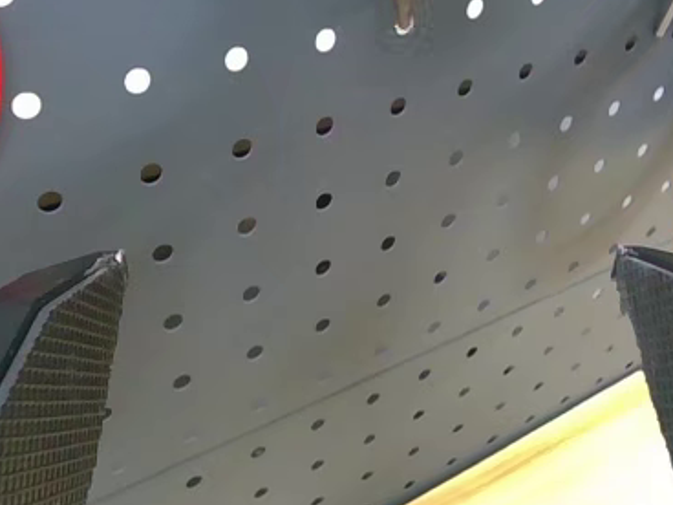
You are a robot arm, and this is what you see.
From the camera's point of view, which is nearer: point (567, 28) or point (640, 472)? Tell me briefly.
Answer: Point (567, 28) is closer.
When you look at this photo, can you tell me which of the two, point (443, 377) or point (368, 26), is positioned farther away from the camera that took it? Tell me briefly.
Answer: Point (443, 377) is the more distant one.
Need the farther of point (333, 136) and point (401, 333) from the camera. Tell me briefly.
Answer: The farther one is point (401, 333).
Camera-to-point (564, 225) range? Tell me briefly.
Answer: Close to 27.0 cm.
